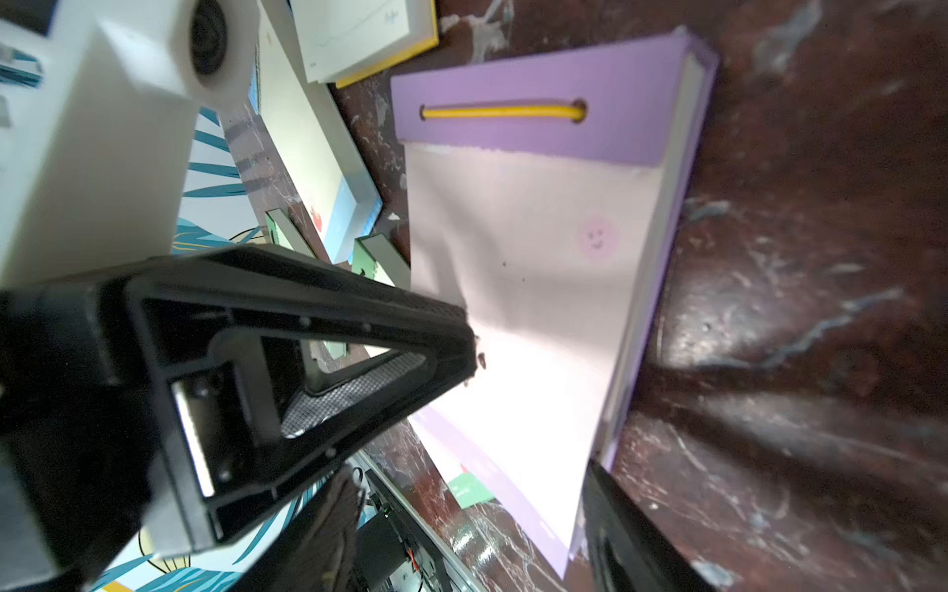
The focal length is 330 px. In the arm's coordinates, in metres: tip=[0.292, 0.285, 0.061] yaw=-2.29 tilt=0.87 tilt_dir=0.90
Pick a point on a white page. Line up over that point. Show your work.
White page: at (531, 229)
Where the gripper would land: (535, 423)
Gap right in the image: about -0.009 m
Gap up in the image: about 0.061 m
Image right, in the arm's axes = (cos(yaw), sin(yaw)) = (cos(-2.29), sin(-2.29)) = (-0.659, -0.752)
Image up, in the arm's axes = (-sin(yaw), cos(yaw)) = (0.752, -0.659)
Move = gap right * image right + gap up * image up = -0.009 * (-0.659, -0.752) + 0.061 * (0.752, -0.659) = (0.052, -0.033) m
Target = tip + move = (0.292, 0.285) + (0.052, -0.033) = (0.344, 0.252) m
Length of the move = sqrt(0.052^2 + (-0.033)^2) = 0.062 m
Lined up to begin with (within 0.02 m)? 0.062 >= 0.02, so no
